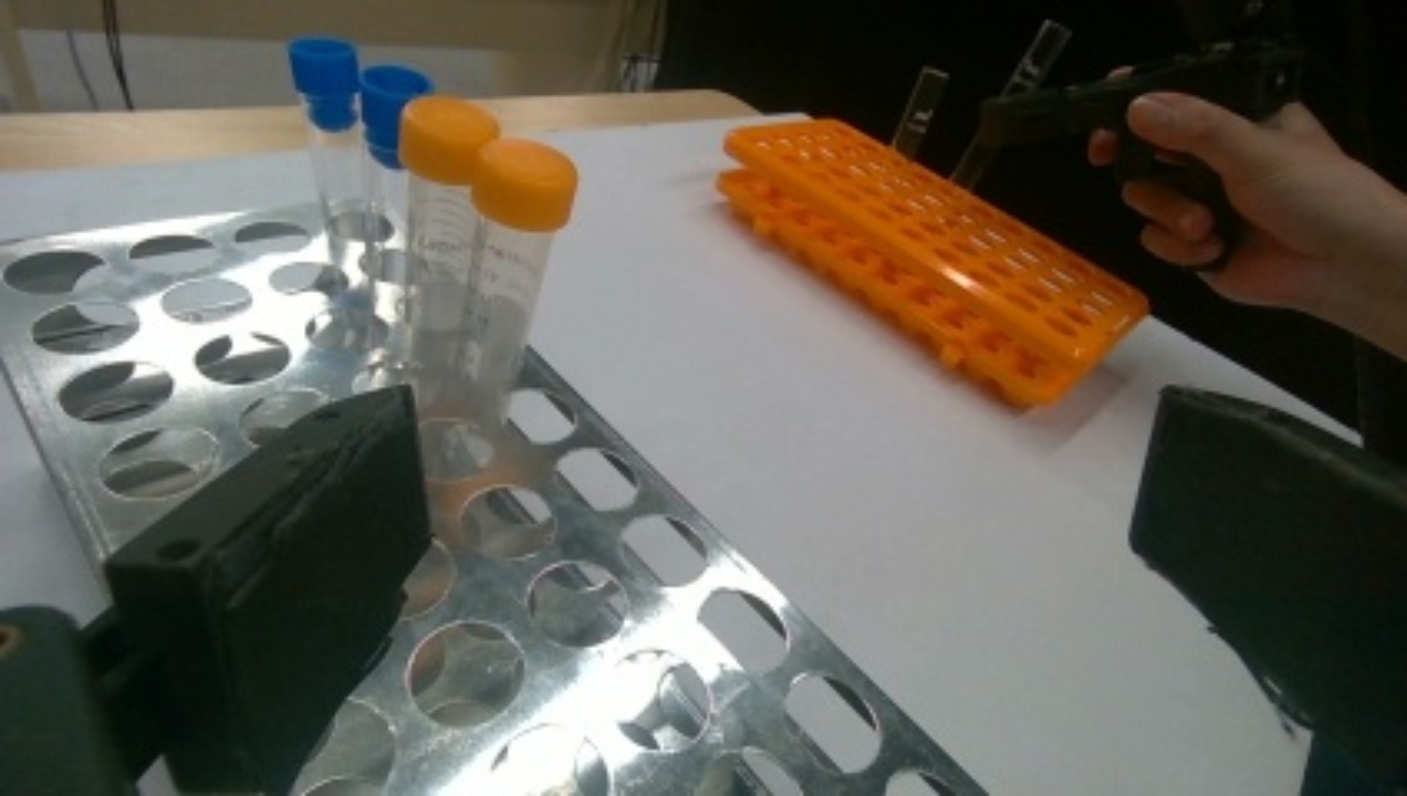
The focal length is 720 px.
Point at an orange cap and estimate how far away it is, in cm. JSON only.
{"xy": [525, 174], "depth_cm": 14.4}
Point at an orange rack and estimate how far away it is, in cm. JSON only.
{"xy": [1003, 303], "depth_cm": 35.3}
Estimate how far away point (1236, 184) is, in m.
0.343
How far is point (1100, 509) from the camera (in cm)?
33.0
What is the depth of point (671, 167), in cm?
49.3
